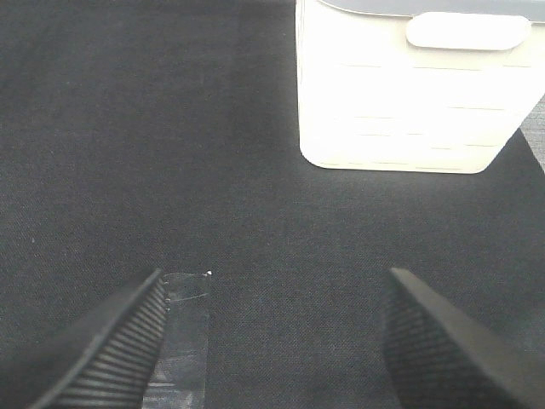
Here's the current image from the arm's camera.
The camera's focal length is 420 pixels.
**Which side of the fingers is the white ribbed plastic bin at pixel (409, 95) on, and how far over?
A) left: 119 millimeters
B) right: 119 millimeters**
B)

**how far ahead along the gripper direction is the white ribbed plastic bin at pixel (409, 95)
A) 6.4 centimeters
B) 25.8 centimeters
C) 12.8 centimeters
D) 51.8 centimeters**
B)

